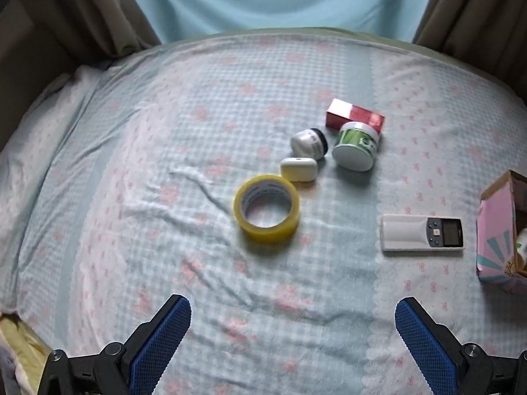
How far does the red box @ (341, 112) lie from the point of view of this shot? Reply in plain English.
39.8cm or so.
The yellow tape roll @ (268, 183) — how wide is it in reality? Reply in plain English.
That'd be about 9.7cm.
